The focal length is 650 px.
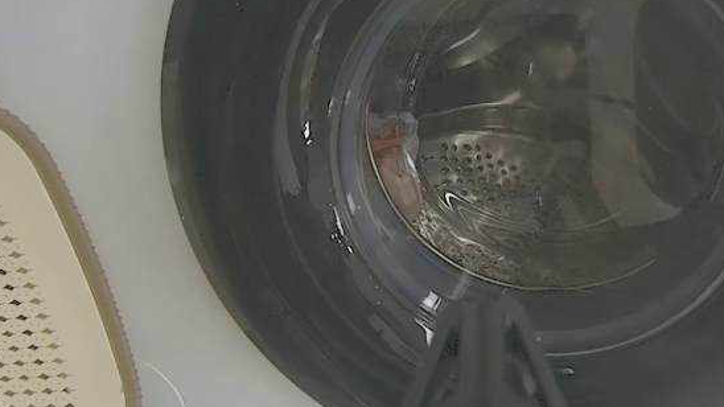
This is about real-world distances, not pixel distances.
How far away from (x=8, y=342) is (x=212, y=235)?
7.25 inches

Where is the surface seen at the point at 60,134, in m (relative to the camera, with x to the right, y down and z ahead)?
(-0.204, -0.048, 0.491)

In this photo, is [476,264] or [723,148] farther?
[476,264]

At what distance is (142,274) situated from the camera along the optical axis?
52.7 centimetres

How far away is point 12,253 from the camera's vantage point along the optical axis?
486 millimetres

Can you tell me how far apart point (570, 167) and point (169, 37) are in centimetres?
26.4

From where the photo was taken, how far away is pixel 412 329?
473 mm

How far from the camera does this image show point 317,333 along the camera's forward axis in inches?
18.07

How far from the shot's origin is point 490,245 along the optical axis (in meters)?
0.48

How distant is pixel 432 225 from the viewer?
1.581 ft

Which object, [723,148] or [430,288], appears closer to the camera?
[723,148]

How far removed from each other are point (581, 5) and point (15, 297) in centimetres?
43.1

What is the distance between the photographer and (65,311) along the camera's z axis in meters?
0.50

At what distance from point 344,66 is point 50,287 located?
0.26 meters

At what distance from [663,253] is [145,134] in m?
0.36

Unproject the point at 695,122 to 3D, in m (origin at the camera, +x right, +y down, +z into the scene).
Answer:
(0.213, -0.053, 0.382)

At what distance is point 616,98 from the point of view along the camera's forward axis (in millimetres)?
402

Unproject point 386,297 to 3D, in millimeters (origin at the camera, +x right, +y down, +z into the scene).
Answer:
(19, 68, 473)

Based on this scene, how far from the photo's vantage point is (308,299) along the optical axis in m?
0.45

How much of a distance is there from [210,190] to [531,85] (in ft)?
0.71
